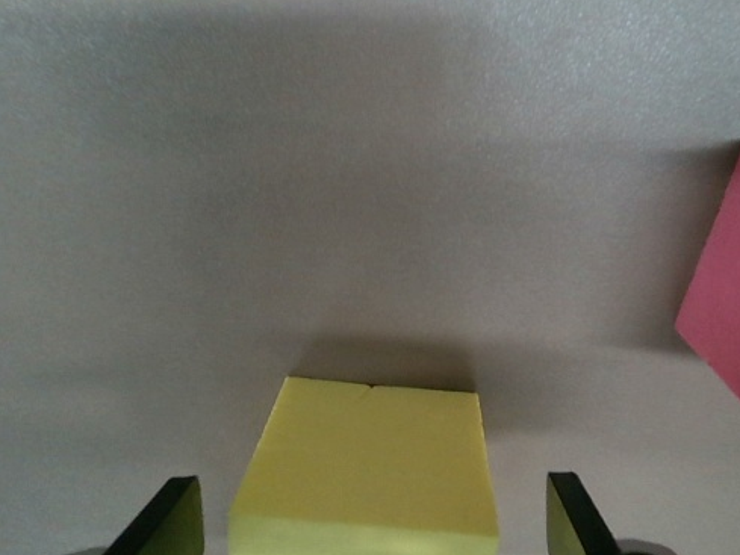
- camera depth of the surface at (412, 303): 176 millimeters
- which farther the surface at (445, 309) or the surface at (418, 514): the surface at (445, 309)
- shallower of the surface at (335, 504) and the surface at (239, 159): the surface at (335, 504)
- range to the surface at (253, 71): 156 millimeters
- depth of the surface at (537, 68): 150 millimeters
- direct distance the surface at (335, 504)–the surface at (253, 71): 112 millimeters
- straight-line distance the surface at (445, 309) to the surface at (537, 68): 73 millimeters
